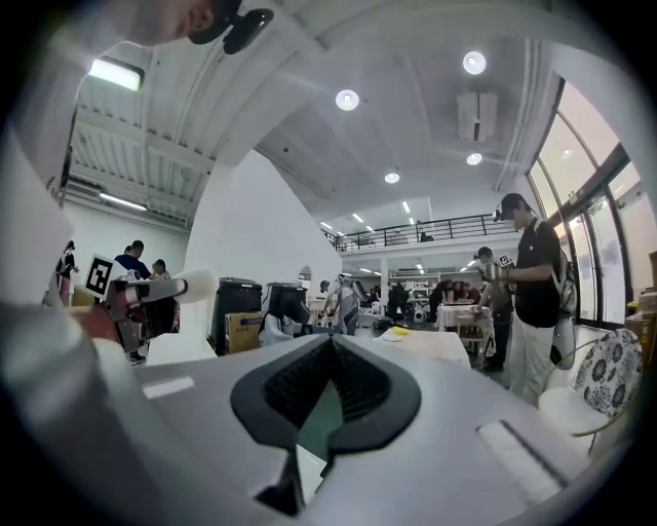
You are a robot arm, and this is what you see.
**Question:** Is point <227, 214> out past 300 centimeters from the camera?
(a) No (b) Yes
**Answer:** a

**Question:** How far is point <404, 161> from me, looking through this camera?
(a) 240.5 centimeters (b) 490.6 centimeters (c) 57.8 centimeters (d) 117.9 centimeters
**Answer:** b

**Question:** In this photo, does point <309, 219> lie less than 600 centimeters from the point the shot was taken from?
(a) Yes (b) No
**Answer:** a

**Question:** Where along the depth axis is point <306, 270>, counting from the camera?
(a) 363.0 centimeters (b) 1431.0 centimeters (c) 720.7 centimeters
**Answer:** a

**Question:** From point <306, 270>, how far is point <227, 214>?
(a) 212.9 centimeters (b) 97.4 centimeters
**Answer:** a

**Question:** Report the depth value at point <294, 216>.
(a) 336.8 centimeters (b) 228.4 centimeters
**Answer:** a

